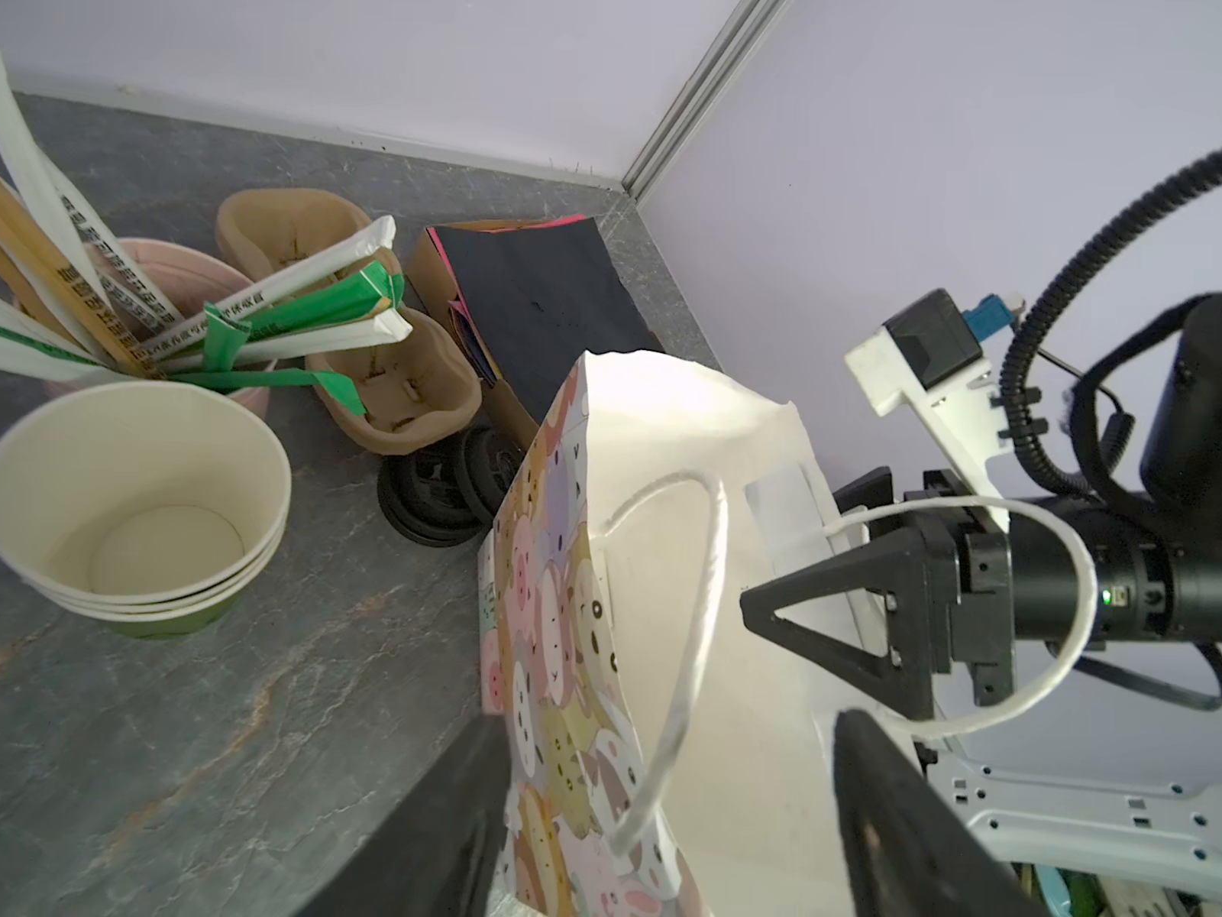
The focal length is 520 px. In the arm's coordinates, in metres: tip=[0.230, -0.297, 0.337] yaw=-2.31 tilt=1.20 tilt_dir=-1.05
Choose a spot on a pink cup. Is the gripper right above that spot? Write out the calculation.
Pink cup: at (195, 278)
Going straight down, the gripper lands at: (327, 817)
Gap right in the image ≈ -0.159 m
Gap up in the image ≈ 0.222 m
Image right, in the arm's axes = (cos(yaw), sin(yaw)) = (cos(-2.31), sin(-2.31)) = (-0.674, -0.739)
Image up, in the arm's axes = (-sin(yaw), cos(yaw)) = (0.739, -0.674)
Move = gap right * image right + gap up * image up = -0.159 * (-0.674, -0.739) + 0.222 * (0.739, -0.674) = (0.271, -0.032) m
Target = tip + move = (0.230, -0.297) + (0.271, -0.032) = (0.501, -0.329) m
Distance to move = sqrt(0.271^2 + (-0.032)^2) = 0.273 m
Lined up (within 0.02 m)? 0.273 >= 0.02, so no
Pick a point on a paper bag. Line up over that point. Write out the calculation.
Paper bag: at (583, 597)
Going straight down, the gripper lands at: (327, 817)
Gap right in the image ≈ 0.027 m
Gap up in the image ≈ 0.058 m
Image right, in the arm's axes = (cos(yaw), sin(yaw)) = (cos(-2.31), sin(-2.31)) = (-0.674, -0.739)
Image up, in the arm's axes = (-sin(yaw), cos(yaw)) = (0.739, -0.674)
Move = gap right * image right + gap up * image up = 0.027 * (-0.674, -0.739) + 0.058 * (0.739, -0.674) = (0.025, -0.059) m
Target = tip + move = (0.230, -0.297) + (0.025, -0.059) = (0.255, -0.356) m
Distance to move = sqrt(0.025^2 + (-0.059)^2) = 0.064 m
Lined up before moving (within 0.02 m)? 0.064 >= 0.02, so no
